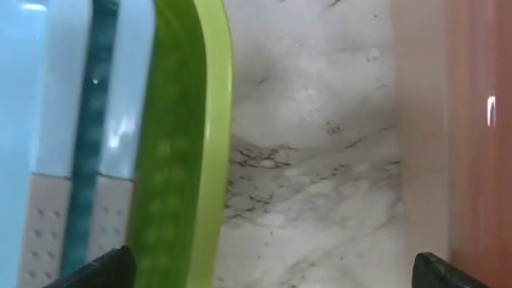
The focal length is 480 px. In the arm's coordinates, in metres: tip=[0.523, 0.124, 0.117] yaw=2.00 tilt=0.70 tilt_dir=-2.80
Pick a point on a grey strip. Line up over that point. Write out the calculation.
Grey strip: pixel (41, 235)
Where the gripper would land: (266, 210)
Error right in the picture ~ -0.066 m
Error up in the picture ~ 0.013 m (measured in the arm's xy plane; from this camera angle, the point appears below the landing spot)
Picture right, in the arm's axes = (cos(yaw), sin(yaw)) = (cos(2.00), sin(2.00)) = (-0.416, 0.909)
Picture up, in the arm's axes = (-sin(yaw), cos(yaw)) = (-0.909, -0.416)
Move = error right * picture right + error up * picture up = -0.066 * (-0.416, 0.909) + 0.013 * (-0.909, -0.416) = (0.016, -0.065) m
Target = tip + move = (0.523, 0.124) + (0.016, -0.065) = (0.539, 0.059) m
Distance to move = sqrt(0.016**2 + (-0.065)**2) = 0.067 m
Lined up before the move (within 0.02 m)? 0.067 >= 0.02, so no
